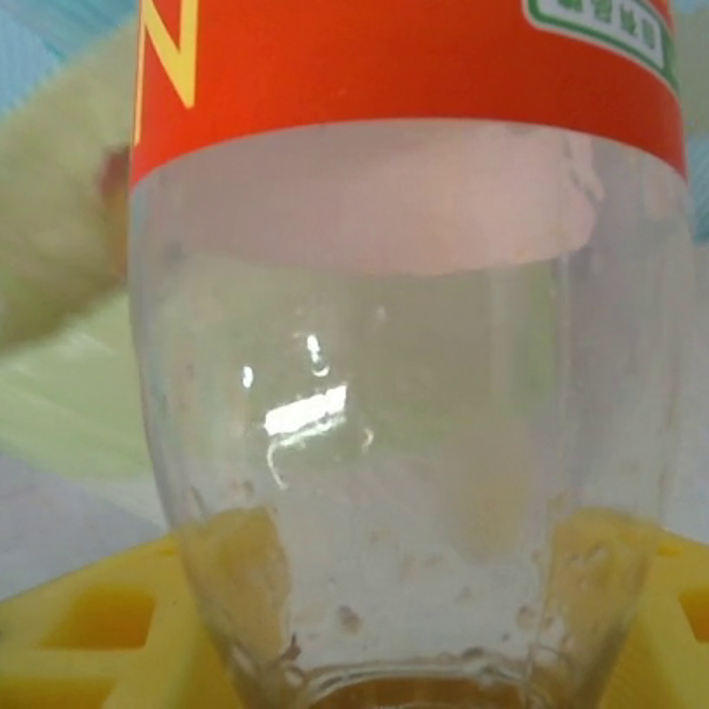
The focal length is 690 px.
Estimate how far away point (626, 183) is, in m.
0.07
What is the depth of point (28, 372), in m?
0.18
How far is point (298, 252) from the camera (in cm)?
6.3
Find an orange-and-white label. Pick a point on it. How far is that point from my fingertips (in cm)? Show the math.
Where the fingertips would meet: pixel (419, 551), depth ≈ 9.3 cm
Orange-and-white label: pixel (306, 0), depth ≈ 6.1 cm
Forward = object depth − fingertip depth = 6.1 − 9.3 = -3.2 cm
Right of the fingertips ≈ -1.1 cm
Down from the fingertips ≈ -6.2 cm
Distance = √(forward² + right² + down²) = √((-3.2)² + (-1.1)² + (-6.2)²) = 7.1 cm
